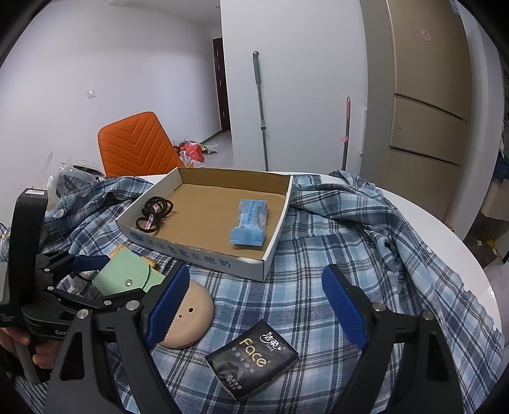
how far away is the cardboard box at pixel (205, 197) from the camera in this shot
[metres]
0.35 m
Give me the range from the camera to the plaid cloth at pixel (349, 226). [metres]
0.27 m
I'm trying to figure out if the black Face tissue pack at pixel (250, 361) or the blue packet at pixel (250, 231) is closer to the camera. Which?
The black Face tissue pack
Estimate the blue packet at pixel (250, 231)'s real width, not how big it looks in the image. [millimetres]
36 mm
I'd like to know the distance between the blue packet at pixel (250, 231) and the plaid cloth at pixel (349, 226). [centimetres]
15 cm
